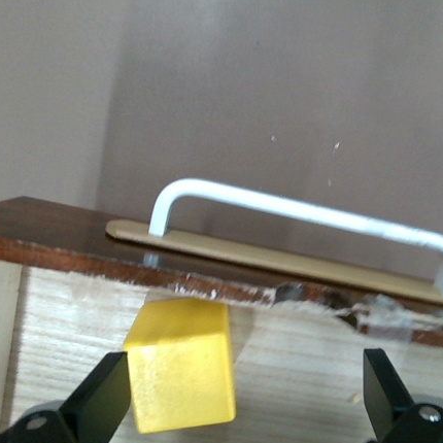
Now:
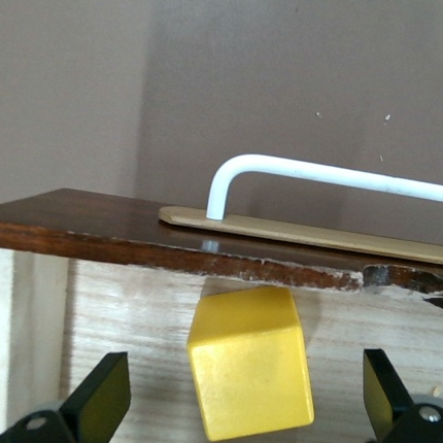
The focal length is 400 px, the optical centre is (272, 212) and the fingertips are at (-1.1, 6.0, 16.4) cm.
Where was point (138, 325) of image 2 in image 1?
[85, 325]
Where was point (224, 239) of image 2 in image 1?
[162, 253]
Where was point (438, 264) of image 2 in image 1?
[347, 285]
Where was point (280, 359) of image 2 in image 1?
[205, 362]
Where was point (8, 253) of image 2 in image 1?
out of view
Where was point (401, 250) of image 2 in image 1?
[320, 271]
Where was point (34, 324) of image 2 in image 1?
out of view
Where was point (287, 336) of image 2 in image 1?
[214, 341]
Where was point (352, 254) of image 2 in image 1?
[273, 273]
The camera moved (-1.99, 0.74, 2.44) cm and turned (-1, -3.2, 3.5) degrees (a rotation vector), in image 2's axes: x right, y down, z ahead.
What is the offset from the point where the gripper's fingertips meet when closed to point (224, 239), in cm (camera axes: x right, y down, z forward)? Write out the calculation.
Same point in image 1: (162, 253)
Lens distortion: small
Without the rotation = (162, 253) rotated by (1, 3.2, -3.5) degrees = (188, 251)
Parallax in x = 188 - 224 = -36 px
Pixels from centre = 188 - 272 = -84 px
Depth = (focal length · move right - pixels from centre · move ahead) / parallax = (400 · (-1.99) - (-84) · 2.44) / (-36) = (-796 - (-204.96)) / (-36) = -591.04 / (-36) = 16.4 cm
Right of the camera = (x - centre x) · depth / focal length = (224 - 272) · 16.4 / 400 = -2.0 cm
Down from the camera = (y - centre y) · depth / focal length = (239 - 212) · 16.4 / 400 = 1.1 cm
Offset = (right, down, depth) - fingertips = (-2.0, 1.1, 16.4) - (-1.1, 6.0, 16.4) = (-0.9, -4.9, 0.0) cm
Would closing now pinch that exact spot? no
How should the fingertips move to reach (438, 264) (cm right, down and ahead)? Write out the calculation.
Same point in image 1: (347, 285)
Lens distortion: small
Without the rotation = (347, 285) rotated by (1, 3.2, -3.5) degrees = (374, 273)
Parallax in x = 374 - 438 = -64 px
Pixels from centre = 374 - 272 = 102 px
Depth = (focal length · move right - pixels from centre · move ahead) / parallax = (400 · (-1.99) - 102 · 2.44) / (-64) = (-796 - 248.88) / (-64) = -1044.88 / (-64) = 16.3 cm
Right of the camera = (x - centre x) · depth / focal length = (438 - 272) · 16.3 / 400 = 6.8 cm
Down from the camera = (y - centre y) · depth / focal length = (264 - 212) · 16.3 / 400 = 2.1 cm
Offset = (right, down, depth) - fingertips = (6.8, 2.1, 16.3) - (-1.1, 6.0, 16.4) = (7.9, -3.9, -0.1) cm
Would closing now pinch that exact spot? no
